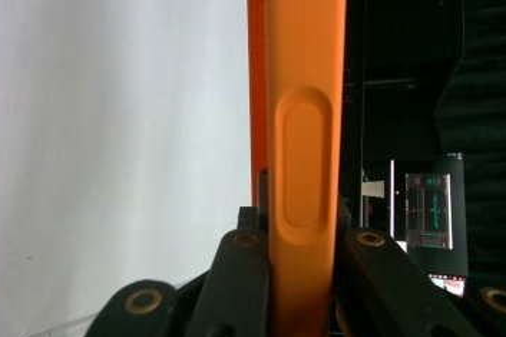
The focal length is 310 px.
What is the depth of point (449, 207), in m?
1.53
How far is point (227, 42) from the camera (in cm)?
34.3
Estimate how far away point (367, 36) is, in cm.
149.1
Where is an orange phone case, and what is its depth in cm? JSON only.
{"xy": [304, 23], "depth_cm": 4.9}
